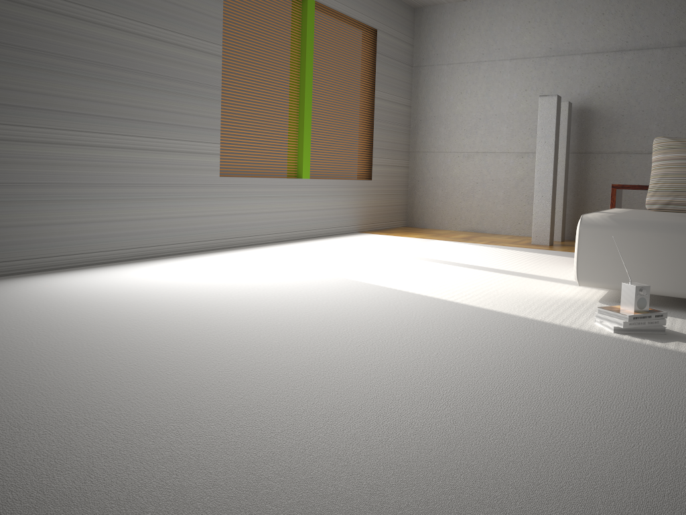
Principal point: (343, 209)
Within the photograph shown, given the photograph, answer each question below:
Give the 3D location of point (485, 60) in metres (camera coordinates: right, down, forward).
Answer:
(1.92, -2.02, 7.97)

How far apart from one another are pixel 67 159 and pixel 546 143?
493 centimetres

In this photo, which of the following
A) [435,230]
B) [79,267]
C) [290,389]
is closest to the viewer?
[290,389]

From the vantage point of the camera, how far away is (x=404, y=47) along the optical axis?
8.29m

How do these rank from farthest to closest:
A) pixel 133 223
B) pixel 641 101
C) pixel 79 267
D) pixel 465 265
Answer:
pixel 641 101 → pixel 465 265 → pixel 133 223 → pixel 79 267

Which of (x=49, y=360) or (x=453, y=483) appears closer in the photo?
(x=453, y=483)

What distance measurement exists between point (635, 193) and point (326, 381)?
20.2 feet

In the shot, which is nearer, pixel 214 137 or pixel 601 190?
pixel 214 137

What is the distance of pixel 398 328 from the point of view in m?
2.79

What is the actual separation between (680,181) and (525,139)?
131 inches

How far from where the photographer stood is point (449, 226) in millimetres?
8317

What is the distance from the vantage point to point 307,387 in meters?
1.99

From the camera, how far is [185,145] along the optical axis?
196 inches

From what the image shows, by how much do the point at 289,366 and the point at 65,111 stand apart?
282 cm

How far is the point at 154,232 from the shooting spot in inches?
187

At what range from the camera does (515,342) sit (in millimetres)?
2618

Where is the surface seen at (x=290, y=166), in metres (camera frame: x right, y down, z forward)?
(-0.56, -0.47, 6.35)

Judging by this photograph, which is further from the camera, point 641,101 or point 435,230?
point 435,230

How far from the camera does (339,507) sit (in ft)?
4.17

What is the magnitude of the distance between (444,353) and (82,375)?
1367mm

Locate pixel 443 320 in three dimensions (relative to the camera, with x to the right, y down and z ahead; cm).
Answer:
(51, 56, 298)

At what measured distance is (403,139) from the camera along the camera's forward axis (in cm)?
842

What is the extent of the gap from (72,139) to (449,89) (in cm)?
547
